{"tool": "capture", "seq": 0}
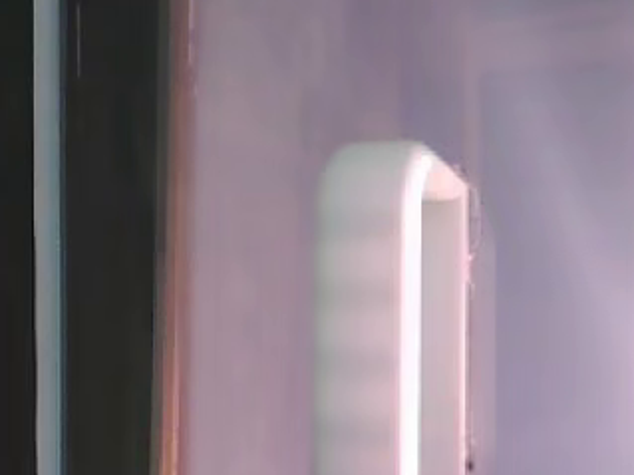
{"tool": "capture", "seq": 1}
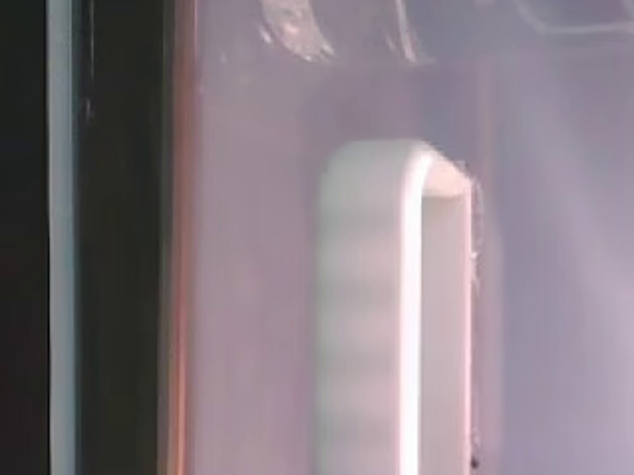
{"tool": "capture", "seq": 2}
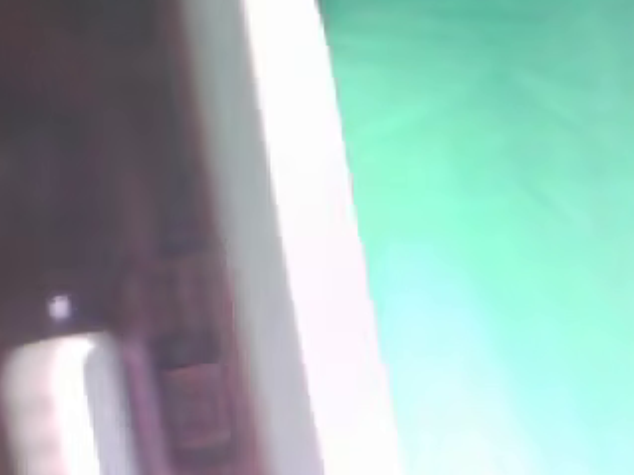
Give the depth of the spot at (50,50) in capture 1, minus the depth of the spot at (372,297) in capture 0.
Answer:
19.1 centimeters
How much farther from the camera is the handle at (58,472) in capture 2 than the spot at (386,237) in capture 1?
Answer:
10.3 centimeters
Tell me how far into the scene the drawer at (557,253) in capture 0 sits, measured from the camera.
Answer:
25.0 centimeters
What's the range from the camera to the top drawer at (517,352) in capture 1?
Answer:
24.8 centimeters
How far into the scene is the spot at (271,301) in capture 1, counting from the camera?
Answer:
26.8 centimeters
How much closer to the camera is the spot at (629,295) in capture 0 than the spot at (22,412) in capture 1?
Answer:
4.5 centimeters
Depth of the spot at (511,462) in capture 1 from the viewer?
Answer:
24.6 centimeters
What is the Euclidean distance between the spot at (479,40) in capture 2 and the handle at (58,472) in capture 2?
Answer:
26.3 centimeters
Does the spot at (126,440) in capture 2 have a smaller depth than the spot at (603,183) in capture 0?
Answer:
yes
